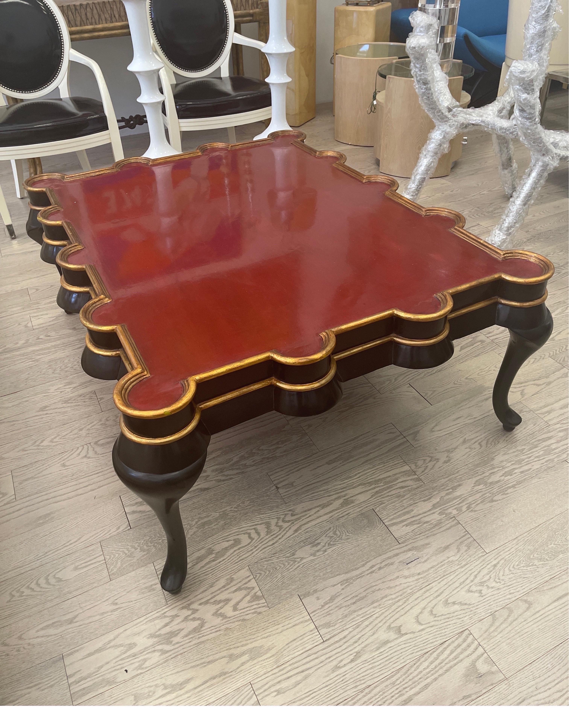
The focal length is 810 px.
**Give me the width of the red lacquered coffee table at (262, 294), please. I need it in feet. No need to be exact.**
4 feet

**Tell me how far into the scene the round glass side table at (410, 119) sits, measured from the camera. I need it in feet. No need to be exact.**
12 feet

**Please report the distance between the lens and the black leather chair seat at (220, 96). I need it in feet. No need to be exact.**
11 feet

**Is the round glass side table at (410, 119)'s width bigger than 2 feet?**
No

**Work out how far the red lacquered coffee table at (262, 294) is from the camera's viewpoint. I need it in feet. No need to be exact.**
7 feet

